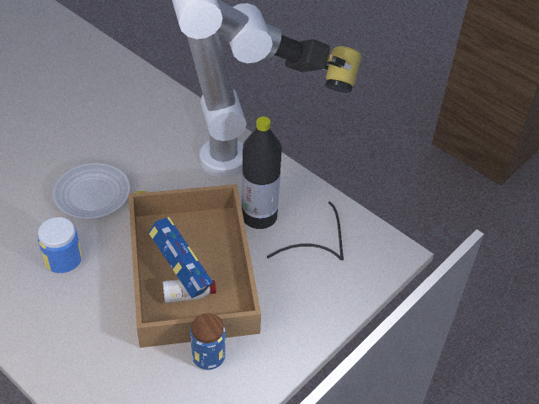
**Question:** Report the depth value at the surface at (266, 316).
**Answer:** approx. 180 centimetres

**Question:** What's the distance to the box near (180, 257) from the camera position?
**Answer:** approx. 175 centimetres

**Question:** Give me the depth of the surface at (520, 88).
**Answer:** approx. 298 centimetres

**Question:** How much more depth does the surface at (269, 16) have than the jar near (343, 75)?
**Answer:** approx. 208 centimetres

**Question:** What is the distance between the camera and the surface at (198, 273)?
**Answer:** approx. 175 centimetres

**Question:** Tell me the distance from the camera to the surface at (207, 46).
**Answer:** approx. 179 centimetres

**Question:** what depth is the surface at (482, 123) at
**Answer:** approx. 319 centimetres

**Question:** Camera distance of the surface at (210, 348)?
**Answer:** approx. 164 centimetres

